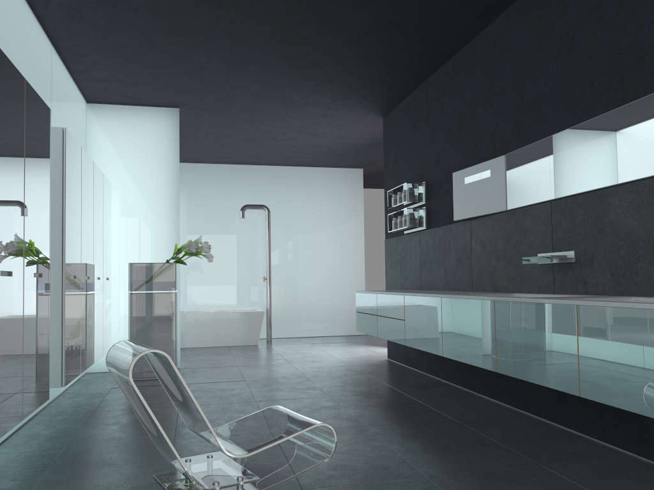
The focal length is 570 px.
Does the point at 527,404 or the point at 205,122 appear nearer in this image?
the point at 527,404

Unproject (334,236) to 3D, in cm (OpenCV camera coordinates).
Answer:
(18, -47, 1265)

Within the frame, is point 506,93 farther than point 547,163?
Yes

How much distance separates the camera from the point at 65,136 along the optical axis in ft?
15.9

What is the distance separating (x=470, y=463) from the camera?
147 inches

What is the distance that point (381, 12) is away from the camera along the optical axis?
5424 mm

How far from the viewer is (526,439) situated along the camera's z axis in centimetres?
427

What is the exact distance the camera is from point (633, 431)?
387 centimetres

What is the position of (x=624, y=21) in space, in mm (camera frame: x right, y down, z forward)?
(2066, -1638, 3927)

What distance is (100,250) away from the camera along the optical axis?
6.63 meters

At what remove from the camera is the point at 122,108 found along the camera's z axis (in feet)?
26.5

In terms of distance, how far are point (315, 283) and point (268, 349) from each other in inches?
102

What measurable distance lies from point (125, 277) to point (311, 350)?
3.56m

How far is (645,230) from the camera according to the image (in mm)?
3732

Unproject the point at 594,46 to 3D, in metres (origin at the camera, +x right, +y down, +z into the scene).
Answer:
(2.00, -1.58, 4.22)

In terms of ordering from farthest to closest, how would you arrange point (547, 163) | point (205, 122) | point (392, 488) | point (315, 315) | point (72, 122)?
1. point (315, 315)
2. point (205, 122)
3. point (72, 122)
4. point (547, 163)
5. point (392, 488)

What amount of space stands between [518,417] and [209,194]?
8.69 m

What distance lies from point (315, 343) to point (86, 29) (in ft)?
23.3

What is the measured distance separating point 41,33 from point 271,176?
22.9 ft

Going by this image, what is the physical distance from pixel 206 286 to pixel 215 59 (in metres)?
6.30

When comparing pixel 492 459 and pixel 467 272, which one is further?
pixel 467 272

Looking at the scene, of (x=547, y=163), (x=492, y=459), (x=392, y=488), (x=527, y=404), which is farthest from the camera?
(x=527, y=404)

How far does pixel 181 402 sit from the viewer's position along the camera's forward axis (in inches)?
133
